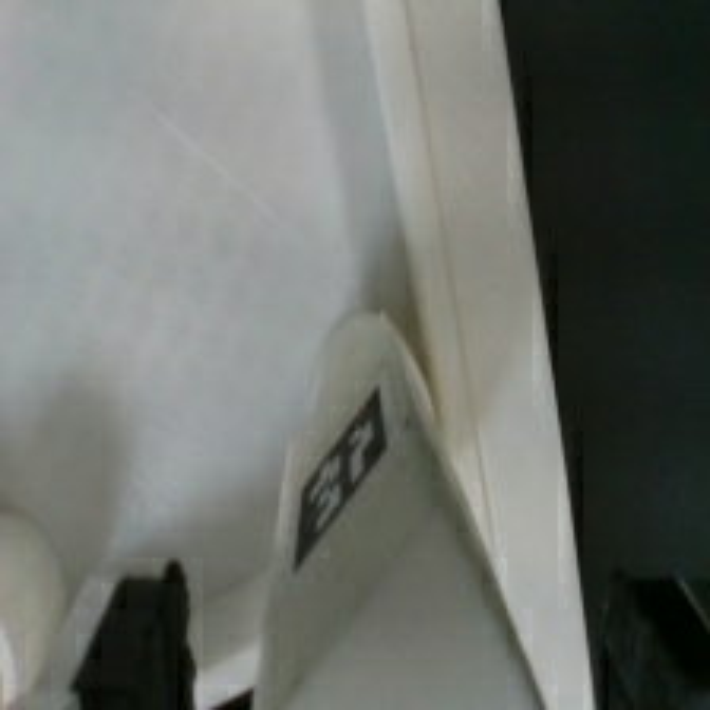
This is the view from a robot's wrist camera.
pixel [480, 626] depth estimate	64mm.
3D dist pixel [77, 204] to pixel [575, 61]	144mm.
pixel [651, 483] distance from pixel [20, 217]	197mm.
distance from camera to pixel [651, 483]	162mm.
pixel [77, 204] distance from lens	142mm.
